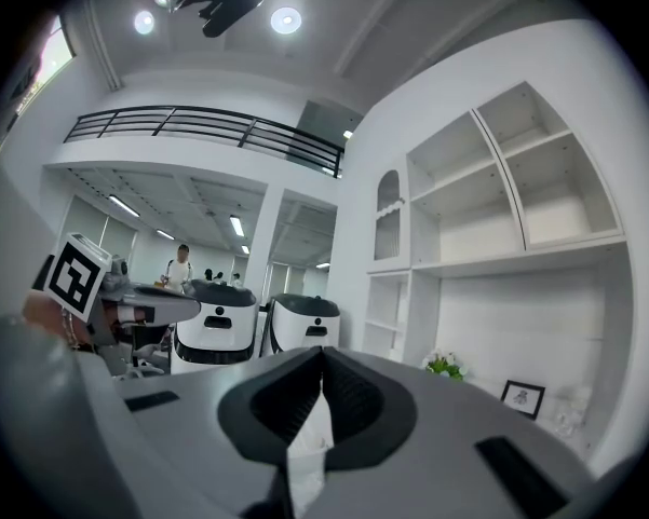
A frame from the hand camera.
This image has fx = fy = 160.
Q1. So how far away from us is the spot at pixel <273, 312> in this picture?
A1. 1.22 m from the camera.

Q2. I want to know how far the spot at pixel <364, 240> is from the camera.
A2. Approximately 1.44 m.

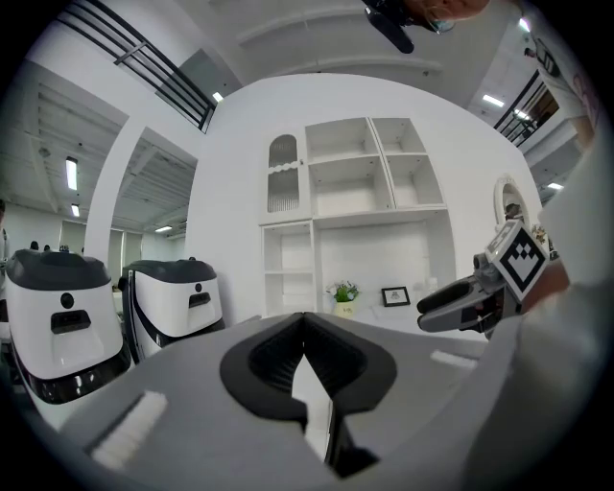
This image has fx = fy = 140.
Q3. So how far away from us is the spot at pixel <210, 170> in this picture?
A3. 1.33 m from the camera.

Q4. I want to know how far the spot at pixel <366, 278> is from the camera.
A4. Approximately 0.83 m.

